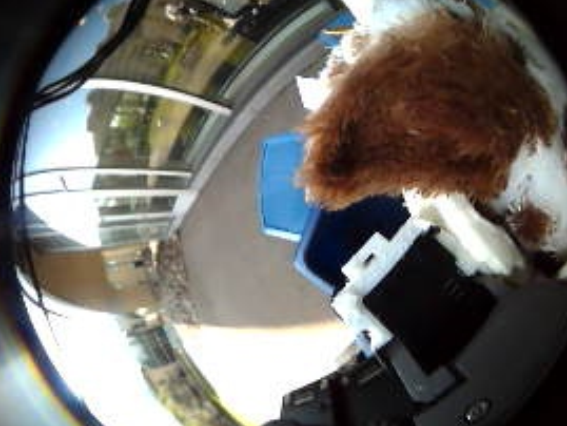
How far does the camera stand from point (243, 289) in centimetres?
183.3

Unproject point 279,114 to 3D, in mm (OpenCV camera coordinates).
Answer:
(-54, -845, 1254)

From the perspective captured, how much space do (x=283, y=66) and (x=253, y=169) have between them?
94.7 cm

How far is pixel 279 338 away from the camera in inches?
59.52

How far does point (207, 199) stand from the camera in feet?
7.383

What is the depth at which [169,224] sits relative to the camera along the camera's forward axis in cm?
308.4

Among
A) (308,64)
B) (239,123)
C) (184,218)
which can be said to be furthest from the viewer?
(184,218)

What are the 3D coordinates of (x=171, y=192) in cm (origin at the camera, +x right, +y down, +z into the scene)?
(-169.8, -28.4, 217.0)

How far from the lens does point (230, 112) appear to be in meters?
1.316

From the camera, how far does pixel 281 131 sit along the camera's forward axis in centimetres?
125.4

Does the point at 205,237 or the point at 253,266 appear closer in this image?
the point at 253,266

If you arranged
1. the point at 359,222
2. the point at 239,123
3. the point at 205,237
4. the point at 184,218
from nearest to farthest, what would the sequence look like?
the point at 359,222 → the point at 239,123 → the point at 205,237 → the point at 184,218

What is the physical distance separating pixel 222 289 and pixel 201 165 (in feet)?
5.767

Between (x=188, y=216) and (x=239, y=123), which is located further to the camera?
(x=188, y=216)

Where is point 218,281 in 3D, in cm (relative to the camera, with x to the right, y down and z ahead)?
(-100.6, 103.6, 227.6)

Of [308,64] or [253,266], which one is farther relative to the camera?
[253,266]

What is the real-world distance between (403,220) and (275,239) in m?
1.285

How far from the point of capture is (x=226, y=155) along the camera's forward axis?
6.046ft

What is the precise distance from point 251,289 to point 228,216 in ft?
2.904

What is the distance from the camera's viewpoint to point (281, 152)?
0.695 metres

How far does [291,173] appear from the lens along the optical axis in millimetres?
667

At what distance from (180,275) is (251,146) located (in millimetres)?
3914

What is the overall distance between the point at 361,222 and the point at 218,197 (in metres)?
2.072
